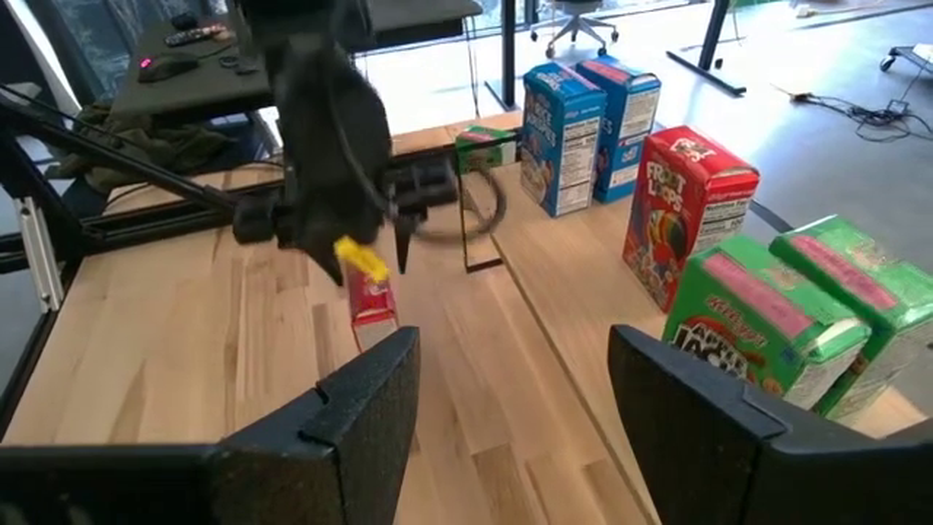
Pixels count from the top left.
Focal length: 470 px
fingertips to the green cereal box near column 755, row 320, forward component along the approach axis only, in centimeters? About 10.0 centimeters
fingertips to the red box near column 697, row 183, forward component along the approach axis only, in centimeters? About 20.4 centimeters
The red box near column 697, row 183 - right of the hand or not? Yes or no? Yes
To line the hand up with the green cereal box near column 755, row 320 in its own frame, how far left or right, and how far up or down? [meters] 0.120 meters to the right / 0.046 meters down
